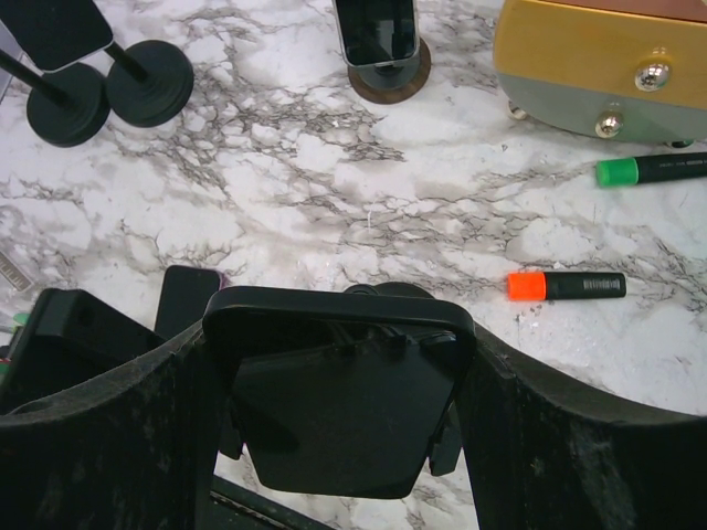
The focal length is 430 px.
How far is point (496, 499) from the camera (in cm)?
9.6
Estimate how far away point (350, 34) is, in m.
0.408
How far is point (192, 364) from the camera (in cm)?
10.8
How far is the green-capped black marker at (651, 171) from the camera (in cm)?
41.3
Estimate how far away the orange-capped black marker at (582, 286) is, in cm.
39.0
